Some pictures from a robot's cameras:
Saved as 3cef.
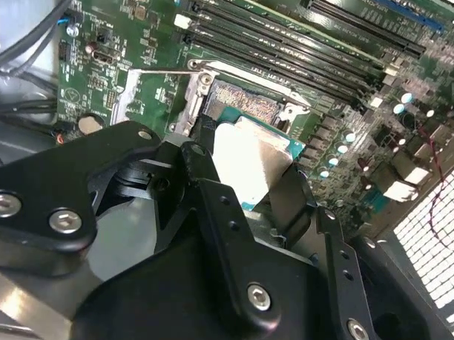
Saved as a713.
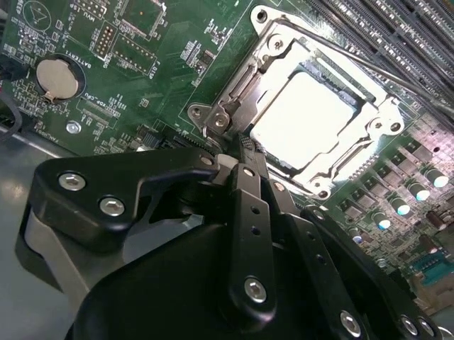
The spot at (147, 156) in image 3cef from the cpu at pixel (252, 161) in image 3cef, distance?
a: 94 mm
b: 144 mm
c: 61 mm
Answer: c
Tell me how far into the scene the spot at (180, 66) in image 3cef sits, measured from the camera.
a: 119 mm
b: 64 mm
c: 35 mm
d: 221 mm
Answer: d
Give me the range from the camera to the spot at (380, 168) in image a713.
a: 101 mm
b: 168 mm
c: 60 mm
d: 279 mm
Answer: b
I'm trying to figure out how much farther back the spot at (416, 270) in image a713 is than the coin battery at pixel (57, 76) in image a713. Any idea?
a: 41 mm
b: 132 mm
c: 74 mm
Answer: c
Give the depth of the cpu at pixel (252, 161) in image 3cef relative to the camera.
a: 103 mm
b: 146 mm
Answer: b
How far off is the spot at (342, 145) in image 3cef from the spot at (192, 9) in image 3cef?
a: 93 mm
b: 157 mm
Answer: b
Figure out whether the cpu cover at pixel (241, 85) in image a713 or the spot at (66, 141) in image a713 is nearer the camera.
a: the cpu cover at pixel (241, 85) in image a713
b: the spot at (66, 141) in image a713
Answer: a
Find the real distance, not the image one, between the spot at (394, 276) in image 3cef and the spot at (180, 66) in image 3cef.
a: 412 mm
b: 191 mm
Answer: b
